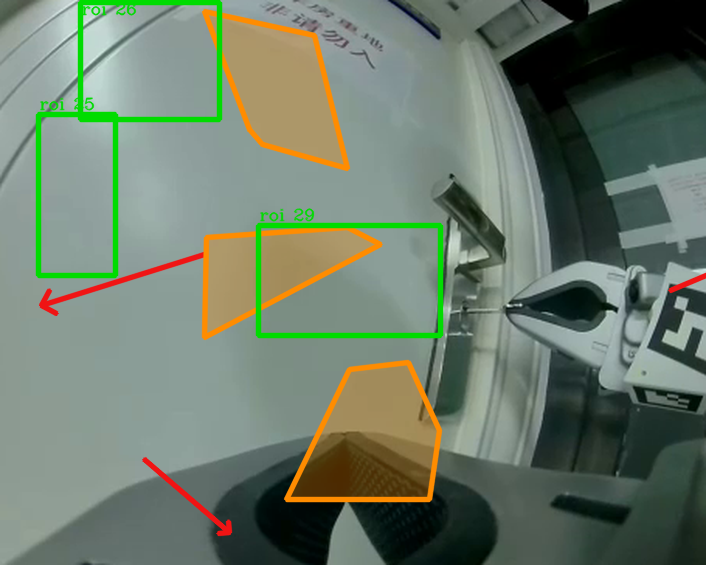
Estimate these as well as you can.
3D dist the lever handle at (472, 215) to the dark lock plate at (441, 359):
15 cm
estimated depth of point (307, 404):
16 cm
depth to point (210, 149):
16 cm
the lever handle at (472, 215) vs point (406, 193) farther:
Point (406, 193)
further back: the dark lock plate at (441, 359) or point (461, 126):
Point (461, 126)
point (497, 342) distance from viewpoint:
27 cm
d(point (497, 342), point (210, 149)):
37 cm
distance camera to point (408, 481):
6 cm
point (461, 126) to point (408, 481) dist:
54 cm
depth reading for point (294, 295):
18 cm
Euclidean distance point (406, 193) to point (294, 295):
18 cm
